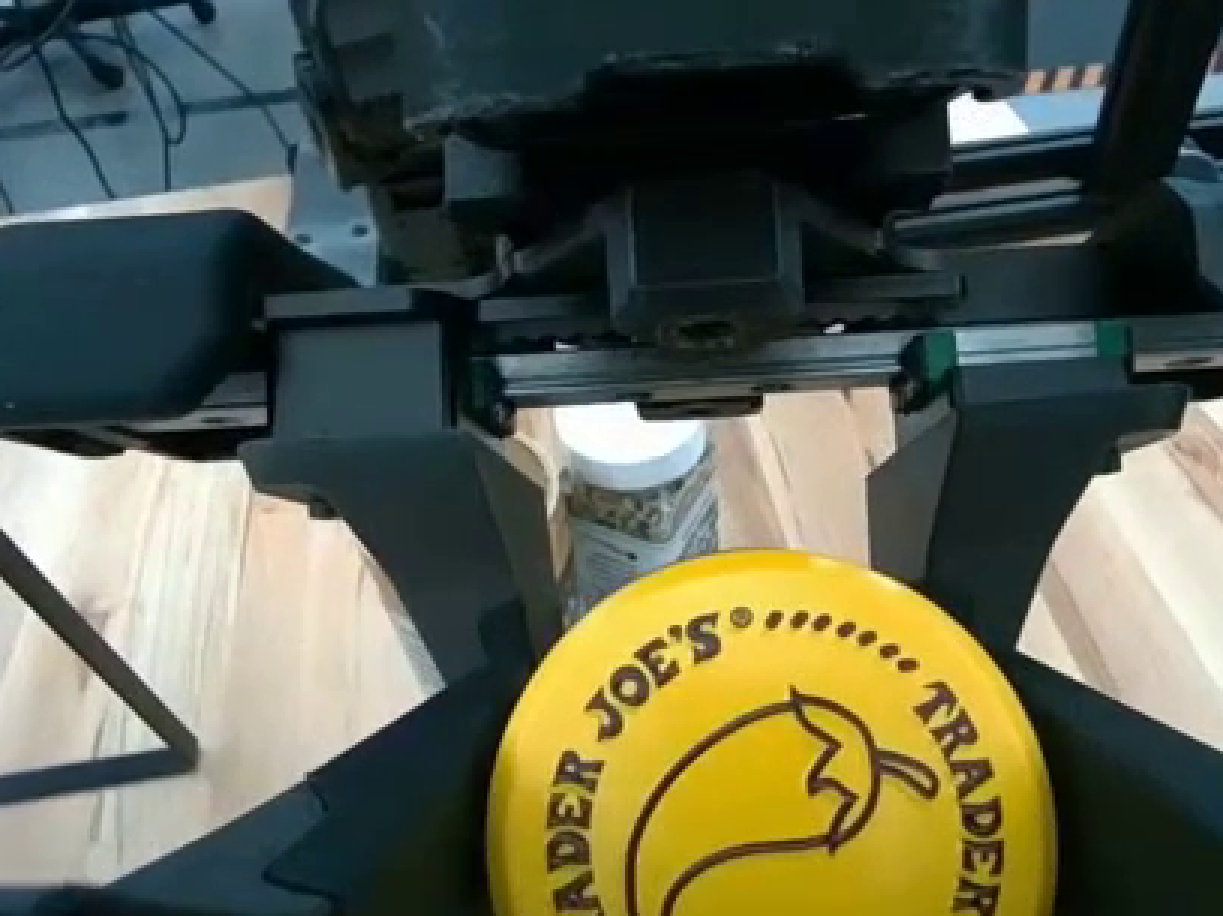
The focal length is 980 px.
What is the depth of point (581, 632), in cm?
8.5
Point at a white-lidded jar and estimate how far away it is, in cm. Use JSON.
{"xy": [641, 467], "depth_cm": 28.3}
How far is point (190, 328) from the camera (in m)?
0.111
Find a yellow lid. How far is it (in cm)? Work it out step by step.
Position in the image: (773, 791)
Edge pixels: (491, 803), (1050, 803)
Size in pixels = 1050 - 491 = 559 px
Real size: about 4.6 cm
Distance = focal length * real size / size in pixels = 980 * 4.6 / 559 = 8.1 cm
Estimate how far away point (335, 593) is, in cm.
39.1
